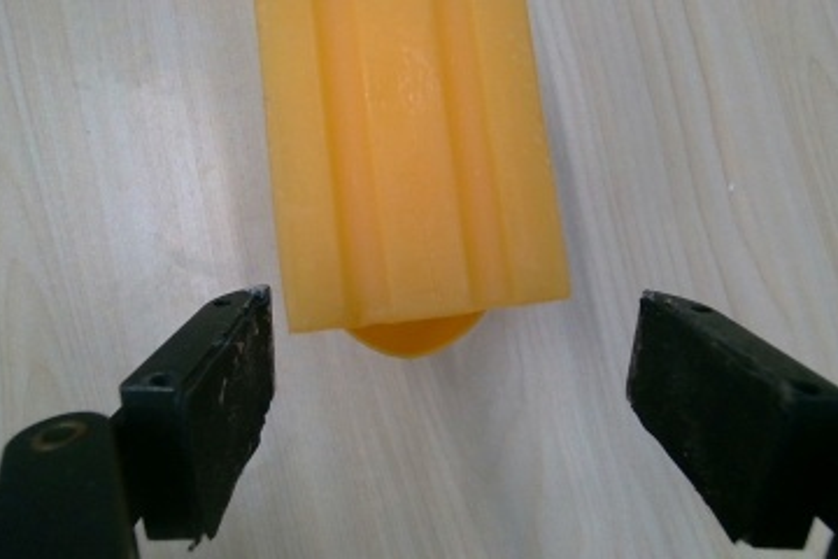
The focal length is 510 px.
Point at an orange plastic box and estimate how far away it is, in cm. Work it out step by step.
Location: (408, 164)
Edge pixels: (274, 184), (549, 155)
Apparent span = sqrt((549 - 274)**2 + (184 - 155)**2) = 277 px
Physical span ~ 7.0 cm
Depth = focal length * physical span / apparent span = 510 * 7.0 / 277 = 12.9 cm
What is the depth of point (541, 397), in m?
0.209
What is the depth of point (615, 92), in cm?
21.7
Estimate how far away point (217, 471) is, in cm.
7.3
